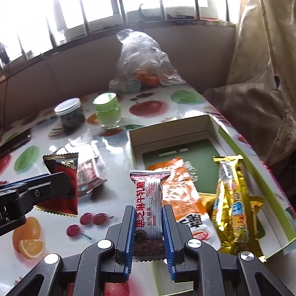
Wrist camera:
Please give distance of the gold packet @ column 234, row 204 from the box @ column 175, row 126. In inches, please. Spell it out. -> Seven inches
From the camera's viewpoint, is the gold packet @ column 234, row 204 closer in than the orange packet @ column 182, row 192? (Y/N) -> Y
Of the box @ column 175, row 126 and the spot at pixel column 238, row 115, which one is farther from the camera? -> The spot at pixel column 238, row 115
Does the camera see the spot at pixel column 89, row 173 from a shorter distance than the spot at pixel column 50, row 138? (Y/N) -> Y
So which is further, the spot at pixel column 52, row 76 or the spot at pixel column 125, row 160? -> The spot at pixel column 52, row 76
